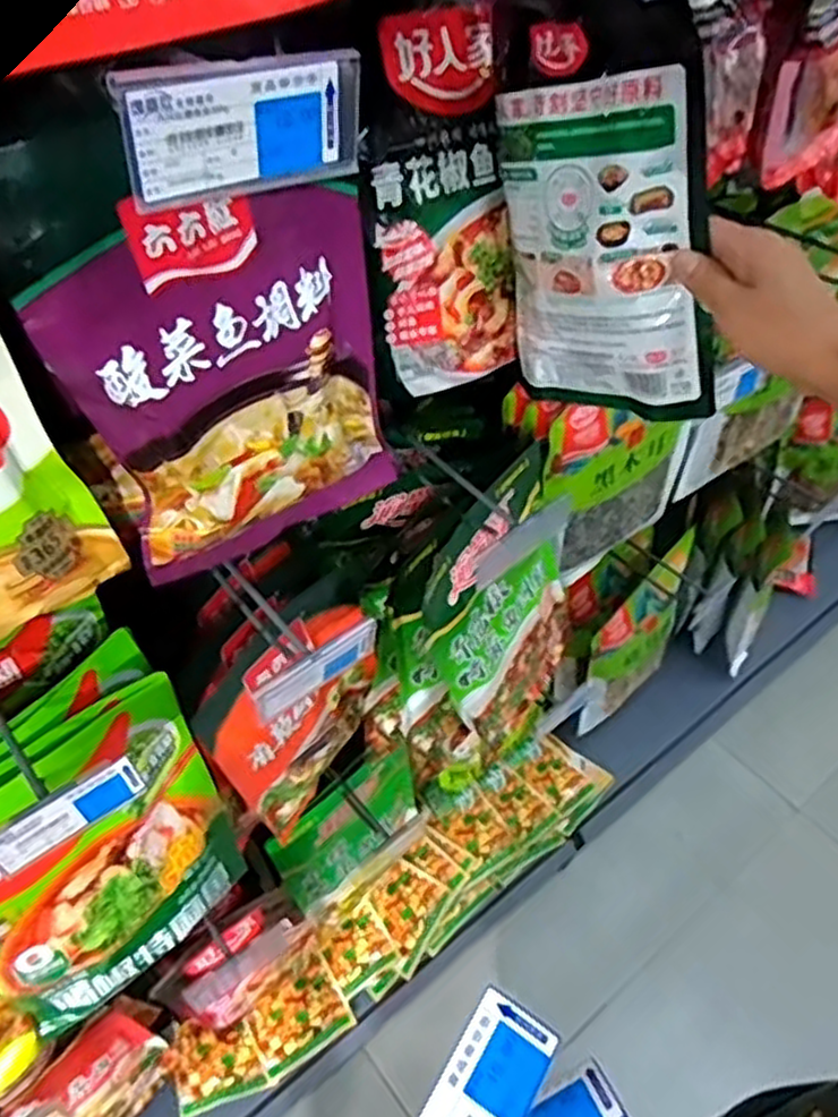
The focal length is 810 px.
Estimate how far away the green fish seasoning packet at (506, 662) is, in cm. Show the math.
Opposite edges: (551, 542), (491, 758)
Real span ≈ 22.9 cm
Span in the image = √((551 − 491)² + (758 − 542)²) = 224 px
Distance from the camera = focal length × real span ÷ span in the image = 810 × 22.9 ÷ 224 = 82.8 cm
